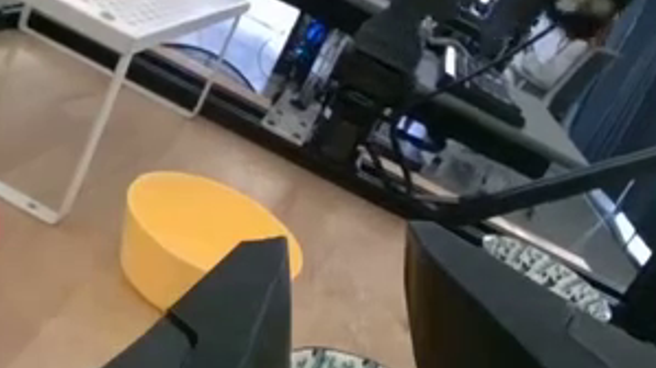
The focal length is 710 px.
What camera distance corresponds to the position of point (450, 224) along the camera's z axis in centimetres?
77.5

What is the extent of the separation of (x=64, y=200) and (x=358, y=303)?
232 mm

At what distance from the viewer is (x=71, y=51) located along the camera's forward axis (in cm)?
73.0

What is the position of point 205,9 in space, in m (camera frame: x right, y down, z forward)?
(-0.097, -0.138, 0.546)

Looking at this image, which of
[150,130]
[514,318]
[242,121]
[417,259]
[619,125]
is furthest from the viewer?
[619,125]

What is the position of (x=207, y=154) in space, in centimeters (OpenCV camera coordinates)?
(-11.5, -2.9, 66.6)

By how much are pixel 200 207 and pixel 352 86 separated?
30.2 centimetres

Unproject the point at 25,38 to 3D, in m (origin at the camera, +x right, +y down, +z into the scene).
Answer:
(-0.312, -0.150, 0.700)

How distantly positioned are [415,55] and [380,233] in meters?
0.188

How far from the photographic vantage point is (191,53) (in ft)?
2.803

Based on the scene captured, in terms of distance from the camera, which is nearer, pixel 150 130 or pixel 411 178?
pixel 150 130

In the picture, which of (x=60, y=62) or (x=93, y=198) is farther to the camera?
(x=60, y=62)

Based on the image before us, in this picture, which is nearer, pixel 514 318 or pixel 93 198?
pixel 514 318

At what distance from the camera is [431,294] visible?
0.093 meters

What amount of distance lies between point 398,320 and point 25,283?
282 millimetres

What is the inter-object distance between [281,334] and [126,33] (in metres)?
0.341

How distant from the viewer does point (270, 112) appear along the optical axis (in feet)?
2.580

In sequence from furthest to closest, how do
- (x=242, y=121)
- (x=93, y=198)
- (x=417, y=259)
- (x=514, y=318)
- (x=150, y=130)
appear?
(x=242, y=121)
(x=150, y=130)
(x=93, y=198)
(x=417, y=259)
(x=514, y=318)

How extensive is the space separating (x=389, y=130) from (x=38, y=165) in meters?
0.391

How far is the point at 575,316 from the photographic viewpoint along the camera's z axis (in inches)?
3.02

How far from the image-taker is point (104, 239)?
459mm

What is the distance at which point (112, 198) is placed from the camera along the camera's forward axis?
0.511 m

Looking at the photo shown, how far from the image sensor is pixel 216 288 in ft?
0.272
